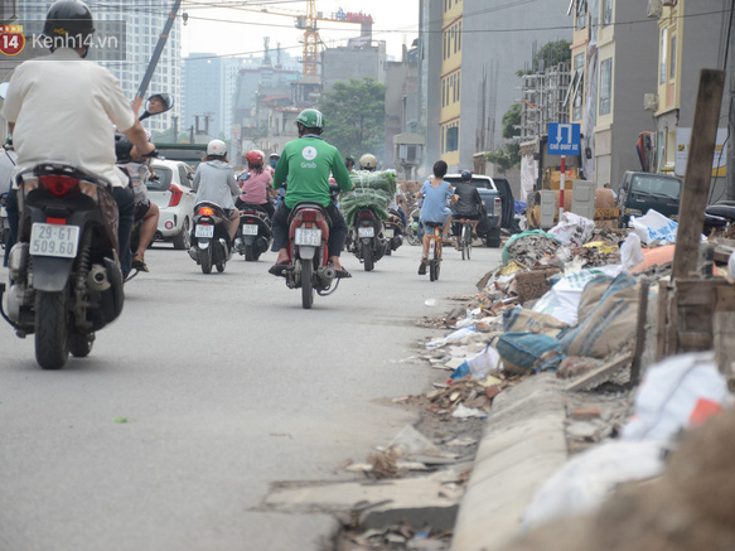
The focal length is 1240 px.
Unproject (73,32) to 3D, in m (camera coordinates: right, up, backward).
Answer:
(-1.78, 1.48, -7.56)

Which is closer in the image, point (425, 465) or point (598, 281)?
point (425, 465)

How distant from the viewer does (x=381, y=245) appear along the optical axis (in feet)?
64.6

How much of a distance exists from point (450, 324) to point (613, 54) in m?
39.7

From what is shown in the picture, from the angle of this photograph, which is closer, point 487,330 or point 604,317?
point 604,317

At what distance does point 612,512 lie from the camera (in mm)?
1773

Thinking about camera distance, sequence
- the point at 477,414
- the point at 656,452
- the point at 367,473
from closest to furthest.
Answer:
1. the point at 656,452
2. the point at 367,473
3. the point at 477,414

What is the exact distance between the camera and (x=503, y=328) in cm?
918

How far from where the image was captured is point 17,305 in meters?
7.13

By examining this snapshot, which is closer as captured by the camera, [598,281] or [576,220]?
[598,281]

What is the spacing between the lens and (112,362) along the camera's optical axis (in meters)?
7.85

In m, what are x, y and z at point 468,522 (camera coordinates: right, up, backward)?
(0.32, -0.77, -3.87)

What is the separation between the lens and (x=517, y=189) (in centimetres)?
7383

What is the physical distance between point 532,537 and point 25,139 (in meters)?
5.89

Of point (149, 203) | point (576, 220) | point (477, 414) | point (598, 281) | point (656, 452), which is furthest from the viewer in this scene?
point (576, 220)

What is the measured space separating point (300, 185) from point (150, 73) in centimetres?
4756

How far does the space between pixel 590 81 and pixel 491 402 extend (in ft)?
159

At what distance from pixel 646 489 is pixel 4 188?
702 inches

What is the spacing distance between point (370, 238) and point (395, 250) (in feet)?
27.4

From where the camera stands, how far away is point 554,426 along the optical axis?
4.80 meters

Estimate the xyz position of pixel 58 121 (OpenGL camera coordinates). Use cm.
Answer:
(-179, 89, -721)

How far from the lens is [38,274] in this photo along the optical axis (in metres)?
6.95

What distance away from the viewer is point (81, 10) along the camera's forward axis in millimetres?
7711
